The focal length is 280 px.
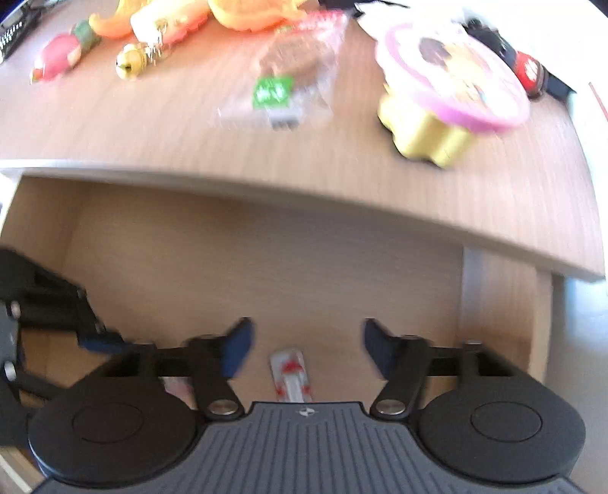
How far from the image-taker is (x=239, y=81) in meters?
0.210

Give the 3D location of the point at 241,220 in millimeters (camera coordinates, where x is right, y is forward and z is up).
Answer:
(-82, 329, 43)

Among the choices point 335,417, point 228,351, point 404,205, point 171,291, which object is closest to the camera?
point 335,417

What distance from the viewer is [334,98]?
0.207 metres

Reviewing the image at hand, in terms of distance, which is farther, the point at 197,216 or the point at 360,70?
the point at 197,216

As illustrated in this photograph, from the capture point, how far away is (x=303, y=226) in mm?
333

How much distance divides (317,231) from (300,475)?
0.302 m

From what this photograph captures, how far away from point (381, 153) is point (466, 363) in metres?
0.166

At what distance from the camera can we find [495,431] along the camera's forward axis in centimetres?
4.2

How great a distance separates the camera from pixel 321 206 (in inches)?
7.76

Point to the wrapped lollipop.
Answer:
[291,374]

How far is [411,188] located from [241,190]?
120 millimetres

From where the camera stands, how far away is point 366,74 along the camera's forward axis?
21.1cm

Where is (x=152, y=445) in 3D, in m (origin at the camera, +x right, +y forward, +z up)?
(-0.031, 0.040, -0.036)

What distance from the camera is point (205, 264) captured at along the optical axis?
31.7 cm

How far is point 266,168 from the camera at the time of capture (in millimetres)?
194

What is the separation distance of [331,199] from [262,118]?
0.085 meters
